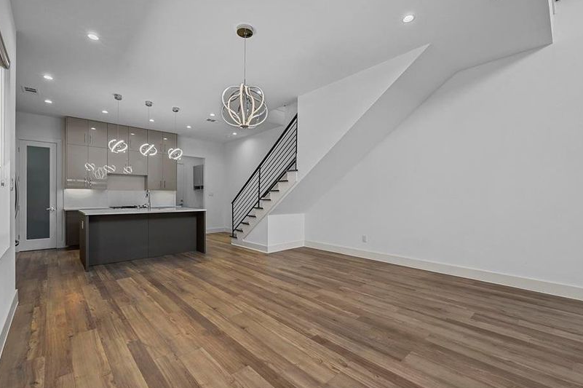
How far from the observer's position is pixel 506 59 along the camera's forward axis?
3.82m

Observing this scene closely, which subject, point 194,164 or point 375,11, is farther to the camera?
point 194,164

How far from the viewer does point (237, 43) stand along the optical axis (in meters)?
3.40

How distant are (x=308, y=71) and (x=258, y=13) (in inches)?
59.1

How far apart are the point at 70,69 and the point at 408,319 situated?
5.60 m

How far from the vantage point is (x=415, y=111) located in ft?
15.4

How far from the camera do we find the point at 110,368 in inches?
73.9

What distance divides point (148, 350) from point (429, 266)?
4124 mm

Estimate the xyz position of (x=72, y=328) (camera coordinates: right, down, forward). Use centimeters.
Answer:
(-201, 124, 244)

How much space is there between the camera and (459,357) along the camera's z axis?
2.10 m

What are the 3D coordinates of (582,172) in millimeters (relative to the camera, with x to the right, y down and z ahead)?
(3402, -244, 3289)

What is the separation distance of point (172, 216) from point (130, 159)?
2732 millimetres

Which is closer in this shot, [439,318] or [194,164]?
[439,318]

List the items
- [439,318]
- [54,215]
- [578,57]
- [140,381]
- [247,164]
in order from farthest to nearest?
[247,164]
[54,215]
[578,57]
[439,318]
[140,381]

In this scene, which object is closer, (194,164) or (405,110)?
(405,110)

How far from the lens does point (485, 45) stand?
11.6 ft

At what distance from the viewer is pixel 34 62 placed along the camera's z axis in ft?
12.5

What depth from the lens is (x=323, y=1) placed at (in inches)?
107

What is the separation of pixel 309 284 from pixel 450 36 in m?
3.56

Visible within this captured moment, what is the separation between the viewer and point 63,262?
16.1ft

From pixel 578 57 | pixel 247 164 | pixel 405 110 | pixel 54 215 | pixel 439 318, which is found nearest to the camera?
pixel 439 318

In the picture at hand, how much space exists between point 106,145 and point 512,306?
8322 millimetres

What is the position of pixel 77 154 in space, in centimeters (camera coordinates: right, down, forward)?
(-505, -92, 632)
